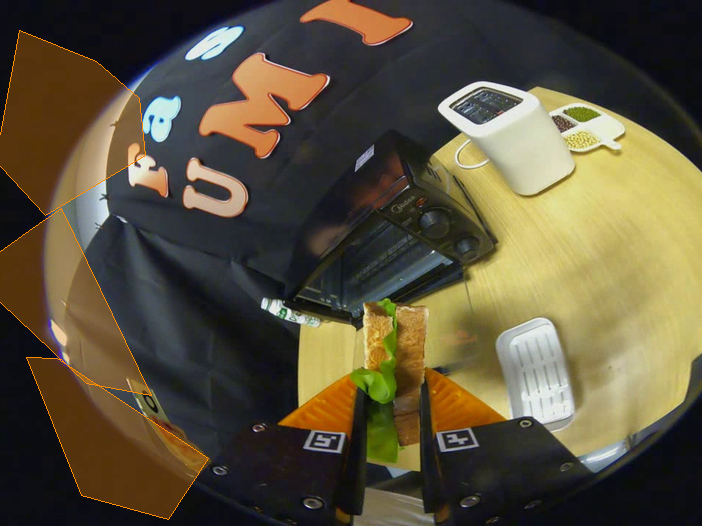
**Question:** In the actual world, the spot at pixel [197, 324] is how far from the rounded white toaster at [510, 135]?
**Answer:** approximately 120.0 centimetres

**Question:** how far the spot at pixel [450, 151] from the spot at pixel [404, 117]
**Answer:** approximately 16.0 centimetres

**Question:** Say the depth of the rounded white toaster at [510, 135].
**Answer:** approximately 18.5 centimetres

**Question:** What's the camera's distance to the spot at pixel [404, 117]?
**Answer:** approximately 49.4 centimetres

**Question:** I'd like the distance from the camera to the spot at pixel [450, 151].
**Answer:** approximately 49.4 centimetres

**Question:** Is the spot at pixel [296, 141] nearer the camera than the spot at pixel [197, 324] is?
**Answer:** yes

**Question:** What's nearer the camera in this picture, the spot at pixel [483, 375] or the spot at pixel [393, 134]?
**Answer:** the spot at pixel [483, 375]

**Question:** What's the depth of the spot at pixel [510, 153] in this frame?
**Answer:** approximately 20.7 centimetres

